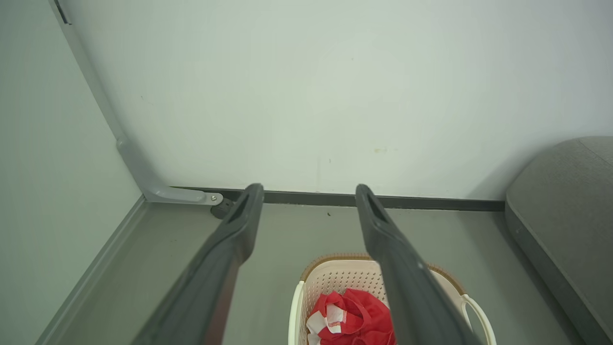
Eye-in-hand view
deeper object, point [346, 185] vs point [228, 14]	point [346, 185]
